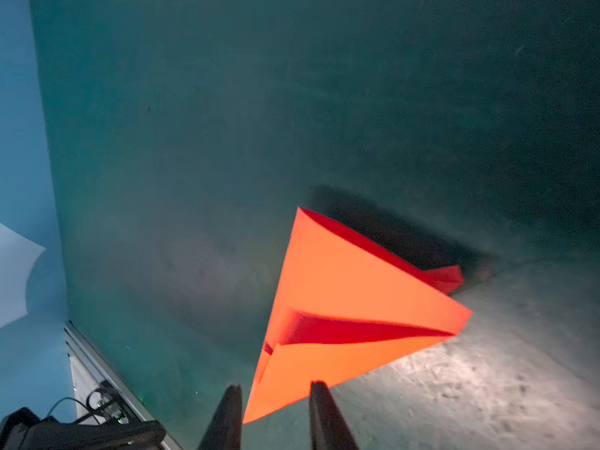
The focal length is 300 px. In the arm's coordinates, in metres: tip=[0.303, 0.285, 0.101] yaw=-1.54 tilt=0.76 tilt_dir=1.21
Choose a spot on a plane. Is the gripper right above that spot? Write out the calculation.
Plane: pixel (345, 299)
Spot straight below the gripper: (360, 317)
Offset right in the picture ~ -0.009 m
Offset up in the picture ~ 0.007 m
Picture right, in the arm's axes = (cos(yaw), sin(yaw)) = (cos(-1.54), sin(-1.54)) = (0.031, -1.000)
Picture up, in the arm's axes = (-sin(yaw), cos(yaw)) = (1.000, 0.031)
Move = offset right * picture right + offset up * picture up = -0.009 * (0.031, -1.000) + 0.007 * (1.000, 0.031) = (0.007, 0.009) m
Goal = tip + move = (0.303, 0.285) + (0.007, 0.009) = (0.310, 0.294) m
Distance to move = sqrt(0.007**2 + 0.009**2) = 0.011 m
Lined up (within 0.02 m)? 0.011 < 0.02, so yes
